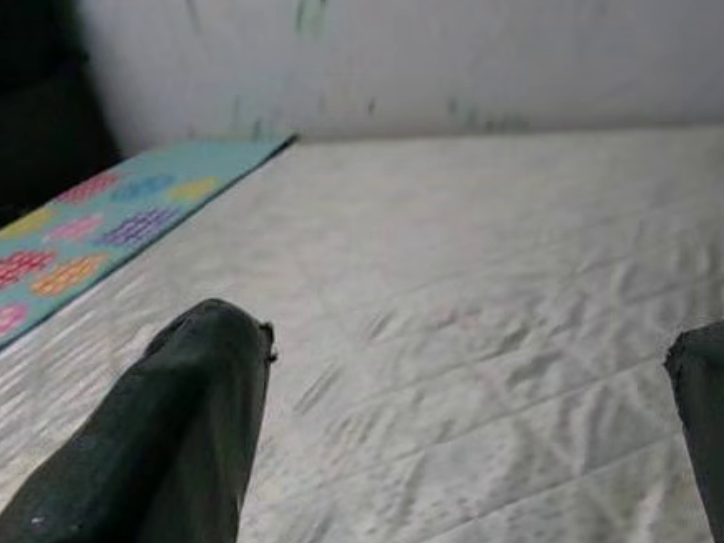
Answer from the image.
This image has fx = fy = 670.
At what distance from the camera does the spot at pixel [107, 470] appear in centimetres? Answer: The depth is 6.2 cm.
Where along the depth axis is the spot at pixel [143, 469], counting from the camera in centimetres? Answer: Approximately 6.3 cm.
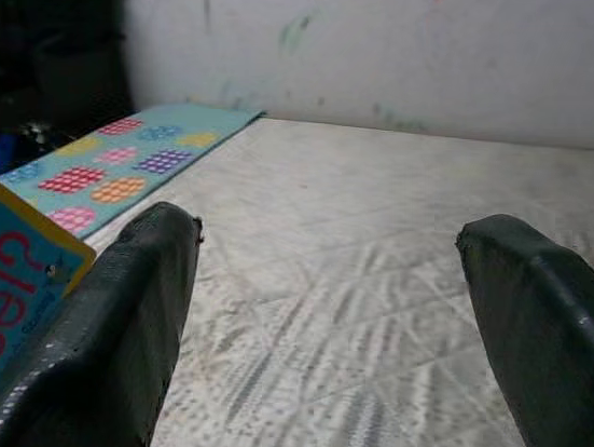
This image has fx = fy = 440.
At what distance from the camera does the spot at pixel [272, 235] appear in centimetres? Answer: The depth is 86.2 cm.
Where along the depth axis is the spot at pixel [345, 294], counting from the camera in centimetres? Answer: Approximately 71.2 cm.
